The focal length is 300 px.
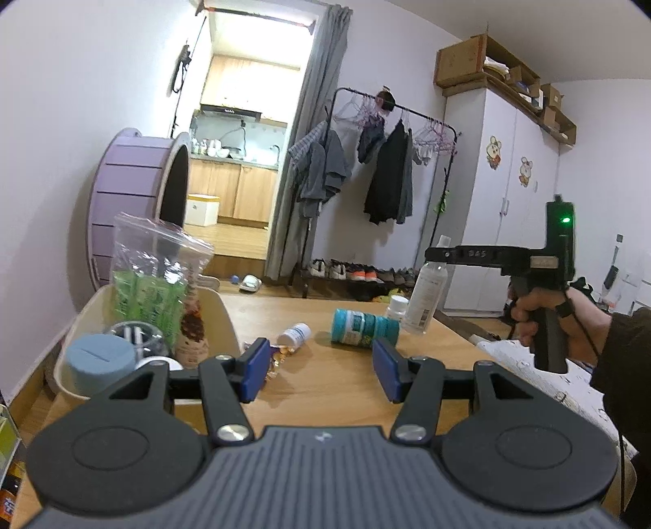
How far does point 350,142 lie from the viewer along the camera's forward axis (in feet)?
6.782

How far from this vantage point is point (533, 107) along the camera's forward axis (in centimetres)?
182.5

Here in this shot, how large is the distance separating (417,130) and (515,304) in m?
2.144

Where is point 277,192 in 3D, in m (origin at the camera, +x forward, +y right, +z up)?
(2.086, -0.317, 0.572)

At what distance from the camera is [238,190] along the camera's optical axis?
342.7cm

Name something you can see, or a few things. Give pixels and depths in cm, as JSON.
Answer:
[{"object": "cream plastic bin", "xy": [228, 326], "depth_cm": 26.8}, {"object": "kitchen doorway", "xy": [252, 134], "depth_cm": 371.3}, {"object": "wardrobe", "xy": [509, 211], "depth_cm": 210.1}, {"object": "wooden table", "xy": [325, 377], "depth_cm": 33.0}]

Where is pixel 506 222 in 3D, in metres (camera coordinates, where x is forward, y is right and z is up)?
(2.120, 1.504, 0.413)

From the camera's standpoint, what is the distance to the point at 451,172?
84.97 inches

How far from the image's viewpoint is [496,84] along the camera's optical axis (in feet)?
5.675

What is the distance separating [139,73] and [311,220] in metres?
1.508

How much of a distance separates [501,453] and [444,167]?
99.50 inches

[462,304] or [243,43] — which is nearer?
[462,304]

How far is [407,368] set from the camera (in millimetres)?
111

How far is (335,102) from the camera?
1.889m

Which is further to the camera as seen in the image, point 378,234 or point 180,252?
point 378,234

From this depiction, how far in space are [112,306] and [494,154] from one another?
2454 millimetres

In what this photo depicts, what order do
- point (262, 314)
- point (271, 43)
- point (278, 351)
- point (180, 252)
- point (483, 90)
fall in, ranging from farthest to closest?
point (271, 43), point (483, 90), point (262, 314), point (278, 351), point (180, 252)

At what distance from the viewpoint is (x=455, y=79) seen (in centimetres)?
192.8
